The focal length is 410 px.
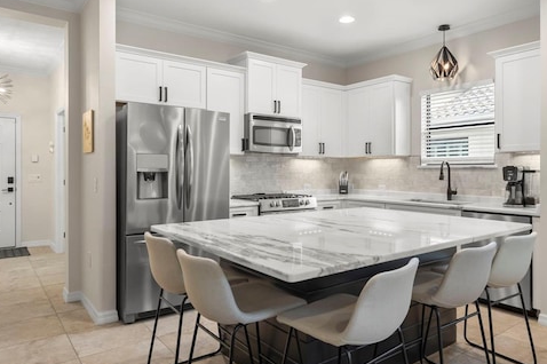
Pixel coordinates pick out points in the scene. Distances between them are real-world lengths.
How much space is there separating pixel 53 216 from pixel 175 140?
14.2 feet

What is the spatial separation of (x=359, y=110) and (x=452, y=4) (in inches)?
75.1

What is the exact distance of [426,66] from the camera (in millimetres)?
4902

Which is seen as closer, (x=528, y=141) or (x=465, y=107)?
(x=528, y=141)

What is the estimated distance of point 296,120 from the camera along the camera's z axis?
16.7ft

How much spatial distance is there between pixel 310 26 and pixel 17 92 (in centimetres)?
488

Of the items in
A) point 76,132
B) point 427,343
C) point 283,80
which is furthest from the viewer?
point 283,80

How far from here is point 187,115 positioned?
3720 millimetres

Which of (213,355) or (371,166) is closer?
(213,355)

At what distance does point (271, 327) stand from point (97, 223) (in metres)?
1.95

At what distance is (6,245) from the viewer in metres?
6.76

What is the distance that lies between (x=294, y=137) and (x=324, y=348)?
3167 mm

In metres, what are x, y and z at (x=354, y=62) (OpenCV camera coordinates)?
(1.19, -1.75, 5.92)

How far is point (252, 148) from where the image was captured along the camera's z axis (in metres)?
4.69

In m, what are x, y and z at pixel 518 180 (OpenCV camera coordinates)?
(2.37, -0.02, 3.84)

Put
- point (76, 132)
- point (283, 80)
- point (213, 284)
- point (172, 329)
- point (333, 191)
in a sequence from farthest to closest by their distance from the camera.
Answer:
point (333, 191), point (283, 80), point (76, 132), point (172, 329), point (213, 284)

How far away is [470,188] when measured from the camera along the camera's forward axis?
14.7ft

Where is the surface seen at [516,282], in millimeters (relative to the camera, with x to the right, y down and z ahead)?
(1439, 592, 2368)

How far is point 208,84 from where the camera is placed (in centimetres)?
446

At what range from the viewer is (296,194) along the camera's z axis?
558 cm

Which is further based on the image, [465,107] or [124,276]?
[465,107]

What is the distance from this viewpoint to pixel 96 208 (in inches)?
143

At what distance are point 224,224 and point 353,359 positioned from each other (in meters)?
1.08
